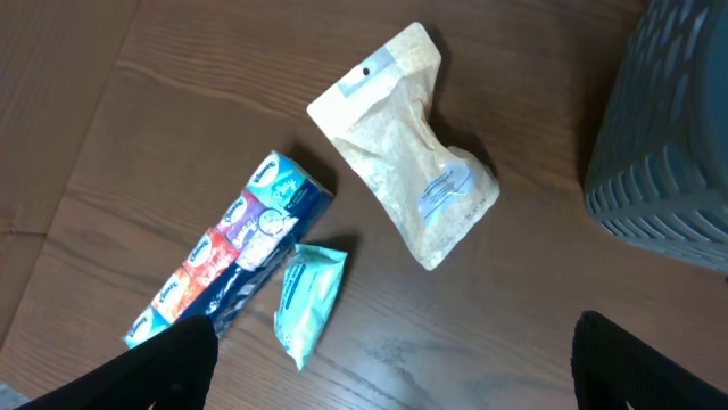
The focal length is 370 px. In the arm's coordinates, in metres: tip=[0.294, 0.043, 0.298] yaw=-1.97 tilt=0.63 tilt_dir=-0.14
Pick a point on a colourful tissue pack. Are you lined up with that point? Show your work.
Colourful tissue pack: pixel (241, 249)
Going straight down, the gripper lands at: (418, 281)
Gap right in the image ≈ -0.176 m
Gap up in the image ≈ 0.030 m
Image right, in the arm's axes = (cos(yaw), sin(yaw)) = (cos(-1.97), sin(-1.97)) = (-0.389, -0.921)
Image up, in the arm's axes = (-sin(yaw), cos(yaw)) = (0.921, -0.389)
Move = gap right * image right + gap up * image up = -0.176 * (-0.389, -0.921) + 0.030 * (0.921, -0.389) = (0.096, 0.150) m
Target = tip + move = (0.294, 0.043) + (0.096, 0.150) = (0.390, 0.193) m
Distance to move = sqrt(0.096^2 + 0.150^2) = 0.178 m
Lined up (within 0.02 m)? 0.178 >= 0.02, so no
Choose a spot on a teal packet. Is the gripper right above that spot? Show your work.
Teal packet: pixel (314, 267)
Going straight down, the gripper lands at: (418, 281)
Gap right in the image ≈ -0.102 m
Gap up in the image ≈ 0.015 m
Image right, in the arm's axes = (cos(yaw), sin(yaw)) = (cos(-1.97), sin(-1.97)) = (-0.389, -0.921)
Image up, in the arm's axes = (-sin(yaw), cos(yaw)) = (0.921, -0.389)
Move = gap right * image right + gap up * image up = -0.102 * (-0.389, -0.921) + 0.015 * (0.921, -0.389) = (0.053, 0.088) m
Target = tip + move = (0.294, 0.043) + (0.053, 0.088) = (0.347, 0.131) m
Distance to move = sqrt(0.053^2 + 0.088^2) = 0.103 m
Lined up (within 0.02 m)? 0.103 >= 0.02, so no
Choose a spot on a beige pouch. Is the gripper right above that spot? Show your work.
Beige pouch: pixel (433, 186)
Going straight down, the gripper lands at: (418, 281)
Gap right in the image ≈ 0.017 m
Gap up in the image ≈ 0.093 m
Image right, in the arm's axes = (cos(yaw), sin(yaw)) = (cos(-1.97), sin(-1.97)) = (-0.389, -0.921)
Image up, in the arm's axes = (-sin(yaw), cos(yaw)) = (0.921, -0.389)
Move = gap right * image right + gap up * image up = 0.017 * (-0.389, -0.921) + 0.093 * (0.921, -0.389) = (0.079, -0.052) m
Target = tip + move = (0.294, 0.043) + (0.079, -0.052) = (0.373, -0.009) m
Distance to move = sqrt(0.079^2 + (-0.052)^2) = 0.095 m
Lined up (within 0.02 m)? 0.095 >= 0.02, so no
